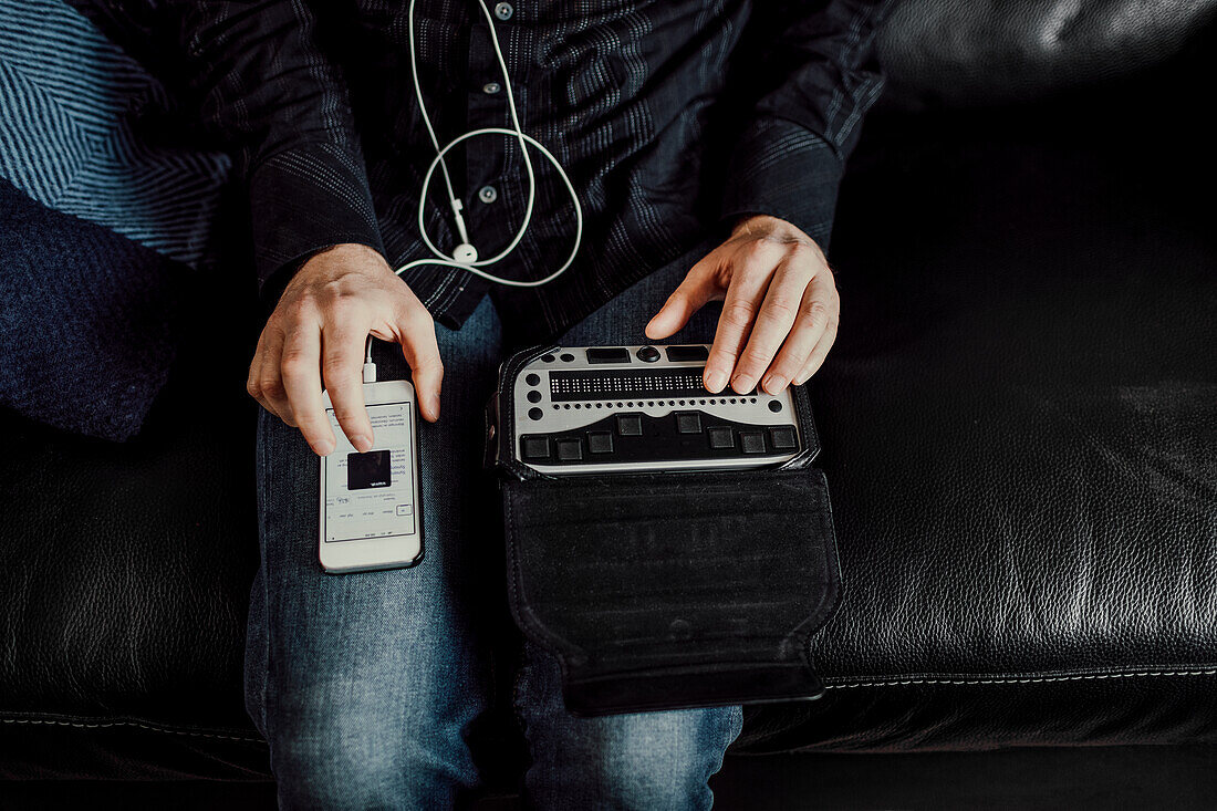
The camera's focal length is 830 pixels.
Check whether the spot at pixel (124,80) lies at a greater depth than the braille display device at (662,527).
yep
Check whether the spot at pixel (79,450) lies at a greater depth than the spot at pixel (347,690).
yep
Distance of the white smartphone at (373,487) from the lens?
0.494 m
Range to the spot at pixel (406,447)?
0.502 m
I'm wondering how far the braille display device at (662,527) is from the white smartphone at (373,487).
0.173 m
